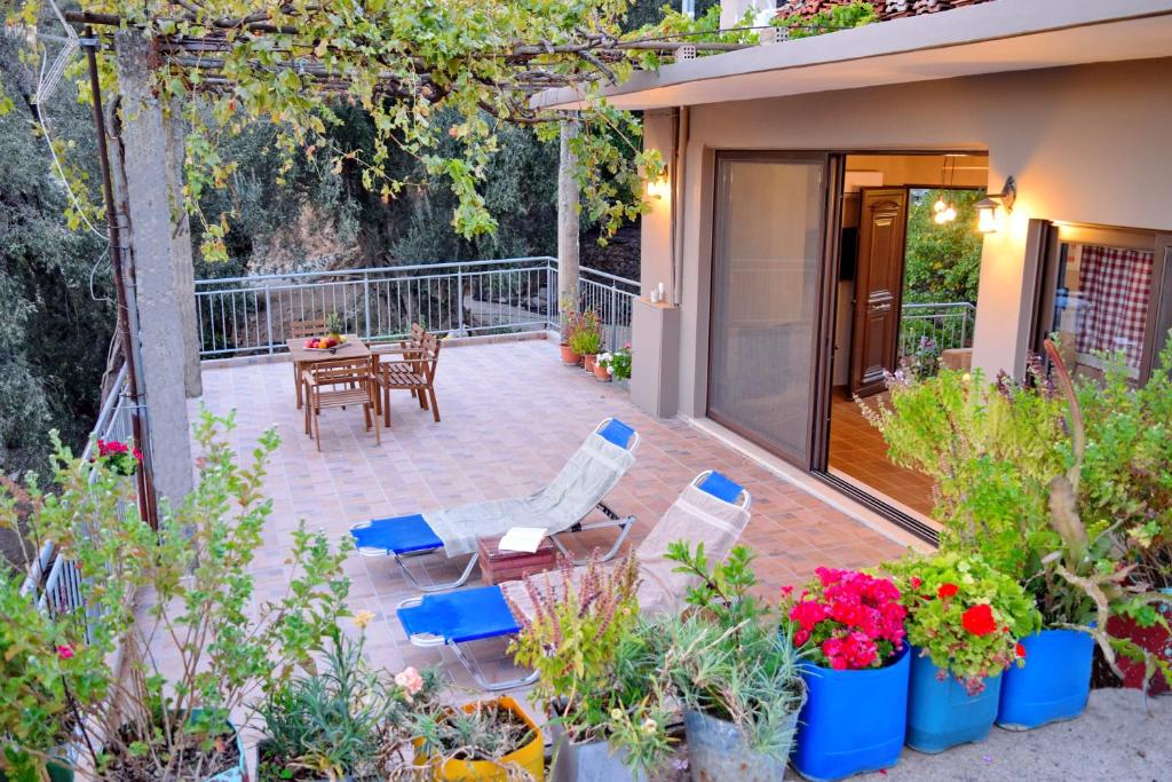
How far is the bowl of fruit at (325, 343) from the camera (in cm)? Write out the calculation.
Opposite edges: (304, 341), (346, 343)
True size ~ 40.4 cm
Size in the image = sqrt((346 - 304)**2 + (343 - 341)**2) = 42 px
Focal length ~ 1010 px
Distance = focal length * true size / size in the image = 1010 * 40.4 / 42 = 971.5 cm
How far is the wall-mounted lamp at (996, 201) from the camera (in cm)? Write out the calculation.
Opposite edges: (1015, 179), (977, 228)
True size ~ 36.4 cm
Size in the image = sqrt((1015 - 977)**2 + (228 - 179)**2) = 62 px
Distance = focal length * true size / size in the image = 1010 * 36.4 / 62 = 593.0 cm
